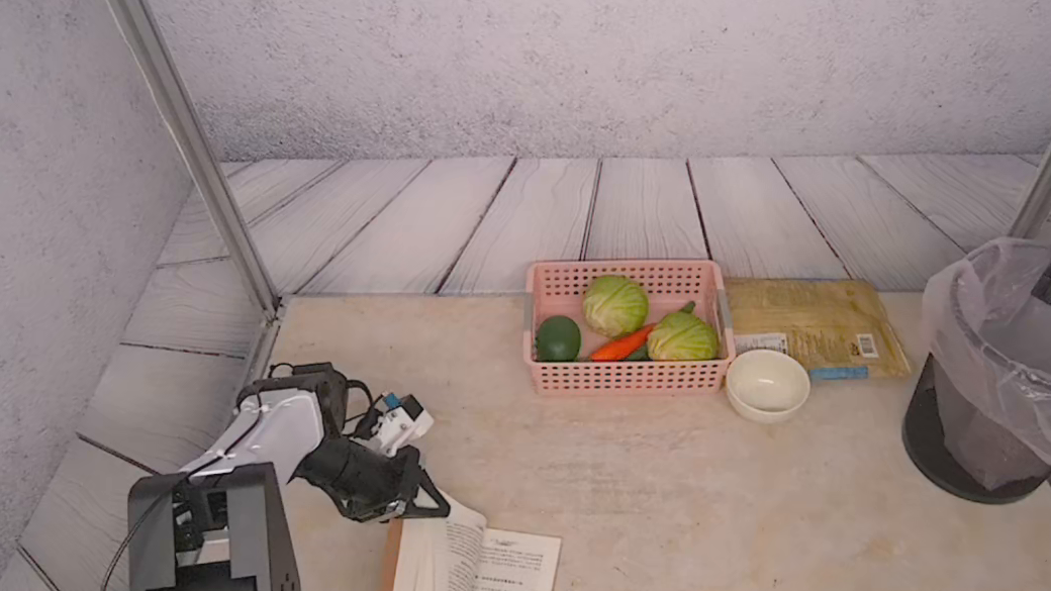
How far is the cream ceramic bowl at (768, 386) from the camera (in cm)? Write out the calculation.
Edges: (726, 386), (810, 386)
Real size ≈ 11.5 cm
Size in the image = 810 - 726 = 84 px
Focal length ≈ 760 px
Depth = focal length * real size / size in the image = 760 * 11.5 / 84 = 104.0 cm
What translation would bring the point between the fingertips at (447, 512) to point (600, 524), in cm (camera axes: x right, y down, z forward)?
18.2, 3.1, 7.5
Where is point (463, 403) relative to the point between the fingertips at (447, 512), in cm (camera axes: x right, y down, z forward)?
-1.3, -11.5, 20.0
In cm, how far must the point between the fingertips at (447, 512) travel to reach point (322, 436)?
23.2
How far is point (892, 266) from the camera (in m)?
1.24
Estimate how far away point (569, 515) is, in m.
0.98
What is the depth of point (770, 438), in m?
1.06
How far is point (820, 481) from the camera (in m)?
1.02
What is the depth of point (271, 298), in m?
1.26
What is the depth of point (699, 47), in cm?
96.3
